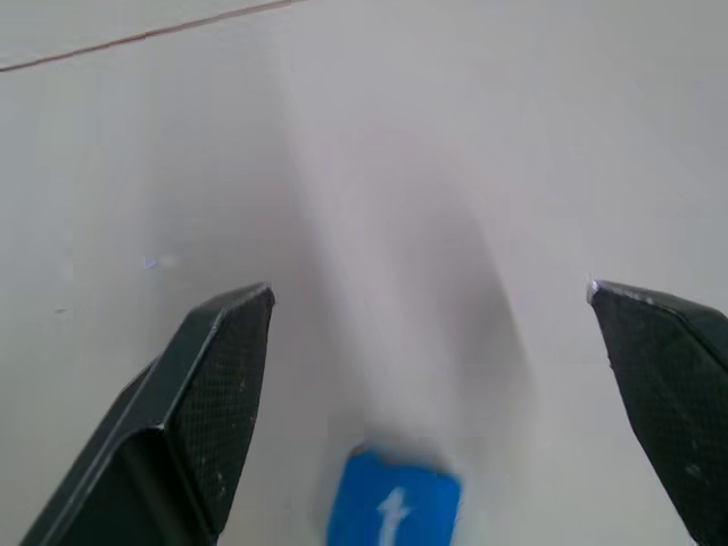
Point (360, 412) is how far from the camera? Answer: 0.123 m
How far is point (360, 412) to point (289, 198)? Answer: 0.073 m
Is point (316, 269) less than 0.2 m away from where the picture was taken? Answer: yes
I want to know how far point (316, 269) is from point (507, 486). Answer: 0.081 m
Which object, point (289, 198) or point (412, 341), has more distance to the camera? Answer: point (289, 198)
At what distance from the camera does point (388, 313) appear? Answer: 0.135 m
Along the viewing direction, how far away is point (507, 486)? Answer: 0.113 m
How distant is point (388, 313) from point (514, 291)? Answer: 0.038 m
